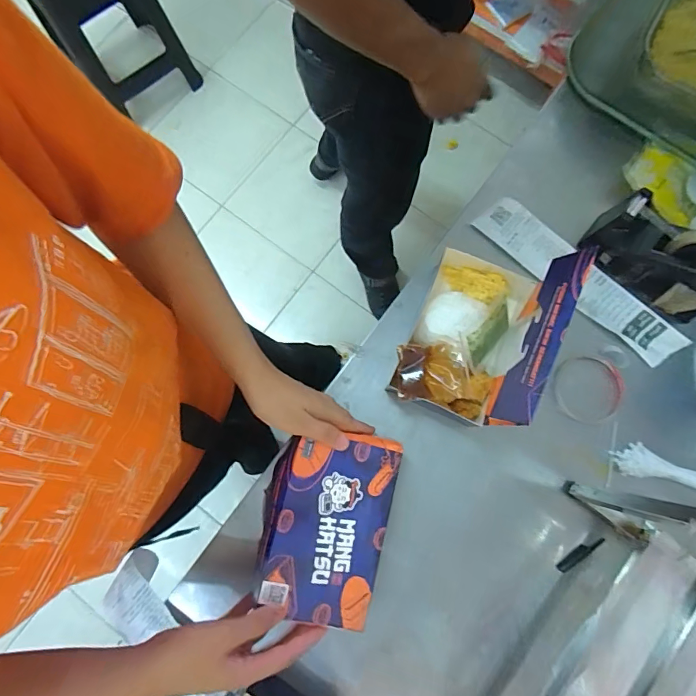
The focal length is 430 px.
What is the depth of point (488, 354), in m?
0.387
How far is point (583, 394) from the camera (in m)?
0.510
